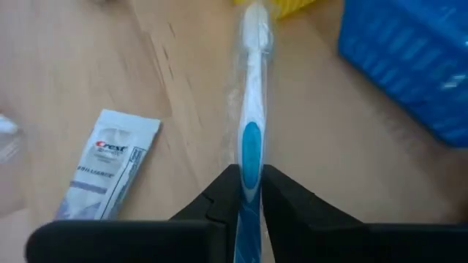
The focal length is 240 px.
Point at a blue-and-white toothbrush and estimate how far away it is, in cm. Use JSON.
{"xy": [257, 39], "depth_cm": 13.5}
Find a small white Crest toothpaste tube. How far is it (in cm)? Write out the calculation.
Location: (119, 142)
Endpoints: (81, 158), (131, 181)
Apparent size = sqrt((131 - 81)**2 + (181 - 158)**2) = 55 px
Real size ~ 3.0 cm
Depth = focal length * real size / apparent size = 240 * 3.0 / 55 = 13.1 cm
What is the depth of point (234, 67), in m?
0.16
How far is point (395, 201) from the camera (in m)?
0.12
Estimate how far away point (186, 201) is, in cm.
12.8
